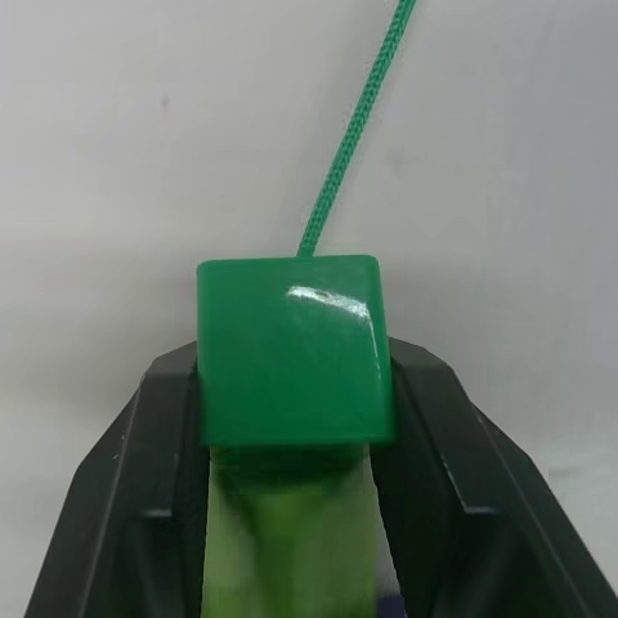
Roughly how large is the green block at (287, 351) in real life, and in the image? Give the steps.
Physical size ≈ 2.8 cm
Endpoints: (198, 355), (388, 348)
Size in pixels = √((388 - 198)² + (355 - 348)²) = 190 px
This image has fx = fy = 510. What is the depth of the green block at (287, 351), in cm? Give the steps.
Distance from the camera = focal length · physical size / size in pixels = 510 · 2.8 / 190 = 7.5 cm
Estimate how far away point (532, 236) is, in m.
0.102
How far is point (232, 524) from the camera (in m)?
0.086
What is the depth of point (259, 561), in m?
0.085
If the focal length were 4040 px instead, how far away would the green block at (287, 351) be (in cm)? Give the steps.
Distance from the camera = focal length · physical size / size in pixels = 4040 · 2.8 / 190 = 59.5 cm
